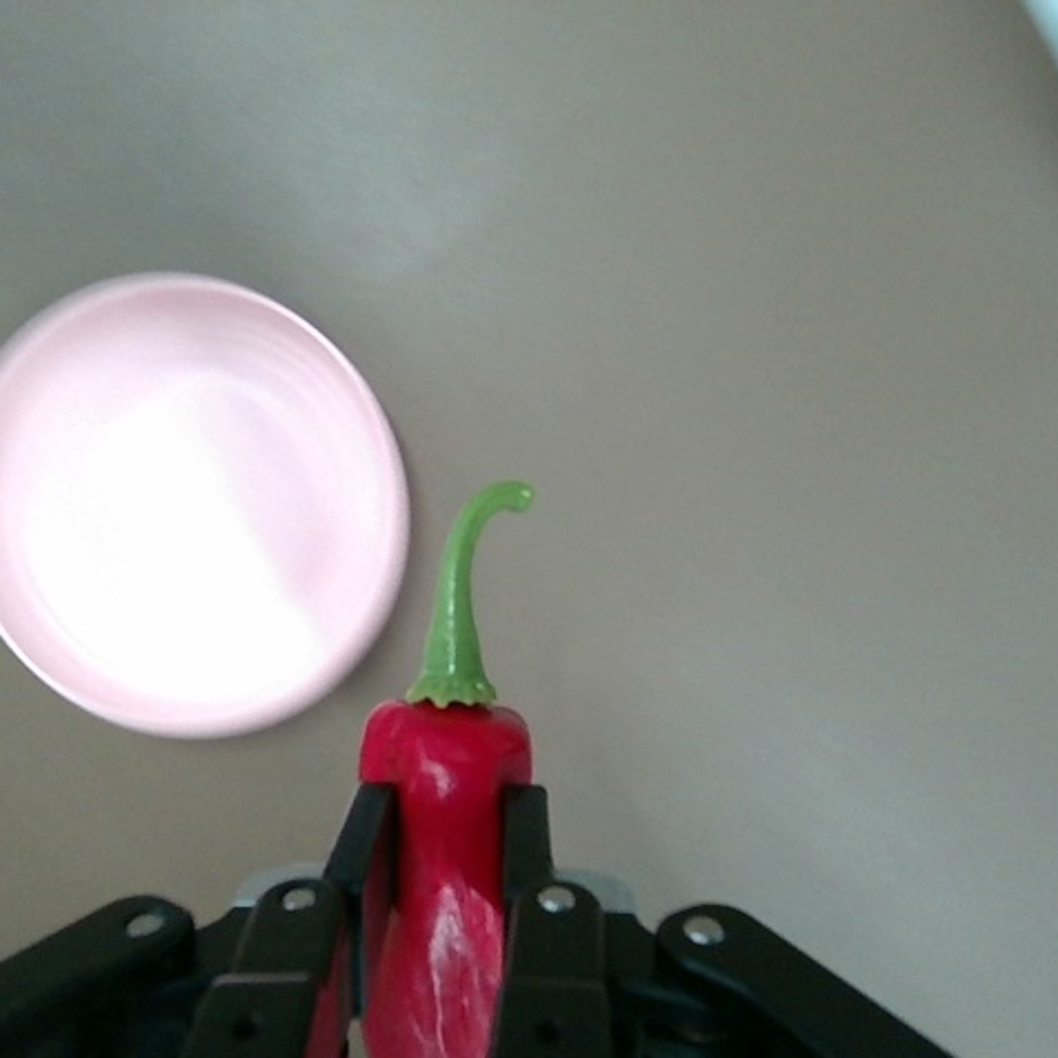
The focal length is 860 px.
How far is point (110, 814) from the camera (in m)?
0.413
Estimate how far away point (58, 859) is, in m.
0.415
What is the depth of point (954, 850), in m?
0.402
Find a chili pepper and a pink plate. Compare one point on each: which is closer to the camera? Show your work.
Chili pepper: pixel (443, 745), depth ~ 15.9 cm
Pink plate: pixel (181, 487), depth ~ 39.5 cm
Comparison: 15.9 < 39.5
Closer to the camera: chili pepper
